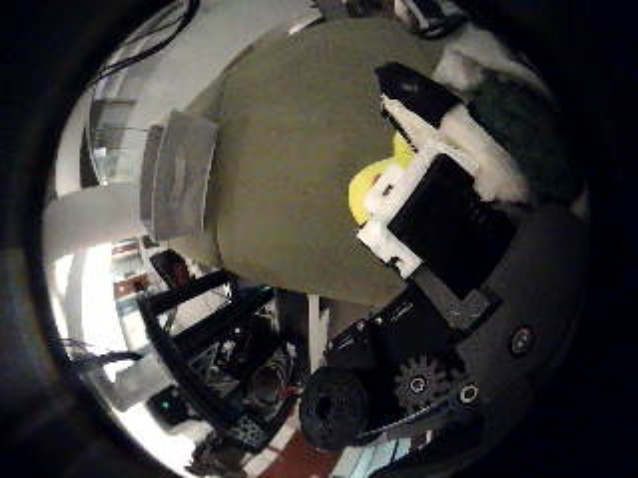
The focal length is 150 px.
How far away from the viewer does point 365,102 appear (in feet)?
0.604

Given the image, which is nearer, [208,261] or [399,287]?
[399,287]

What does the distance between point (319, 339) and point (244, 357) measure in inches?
13.95

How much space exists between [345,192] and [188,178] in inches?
15.62

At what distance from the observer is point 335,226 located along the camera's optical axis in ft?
0.801

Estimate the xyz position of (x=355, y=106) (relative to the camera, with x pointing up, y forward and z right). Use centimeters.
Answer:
(21.1, 19.1, 6.4)

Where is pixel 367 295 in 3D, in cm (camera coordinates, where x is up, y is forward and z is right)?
(-10.8, 24.8, 9.1)

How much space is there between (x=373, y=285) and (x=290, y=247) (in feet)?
0.551

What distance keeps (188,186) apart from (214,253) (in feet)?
0.708

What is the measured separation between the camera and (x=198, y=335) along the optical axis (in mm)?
226

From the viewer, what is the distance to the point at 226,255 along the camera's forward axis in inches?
15.11

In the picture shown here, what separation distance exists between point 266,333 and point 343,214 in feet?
1.875

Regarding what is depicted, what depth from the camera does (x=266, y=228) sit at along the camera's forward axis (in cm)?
29.7

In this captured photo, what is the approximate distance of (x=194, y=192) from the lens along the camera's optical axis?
33.0cm

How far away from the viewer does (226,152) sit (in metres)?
0.309

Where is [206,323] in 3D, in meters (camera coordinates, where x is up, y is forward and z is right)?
(-0.207, 0.265, -0.258)

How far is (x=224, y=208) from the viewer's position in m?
0.343

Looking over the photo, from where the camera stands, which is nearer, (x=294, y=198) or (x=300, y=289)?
(x=294, y=198)

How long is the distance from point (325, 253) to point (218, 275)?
0.486 metres

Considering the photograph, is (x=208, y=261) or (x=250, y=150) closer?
(x=250, y=150)

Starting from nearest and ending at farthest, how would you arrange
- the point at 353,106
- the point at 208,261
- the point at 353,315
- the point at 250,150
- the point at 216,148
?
the point at 353,106 < the point at 250,150 < the point at 216,148 < the point at 208,261 < the point at 353,315

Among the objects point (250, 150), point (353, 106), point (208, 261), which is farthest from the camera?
point (208, 261)

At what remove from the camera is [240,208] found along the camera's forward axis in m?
0.317
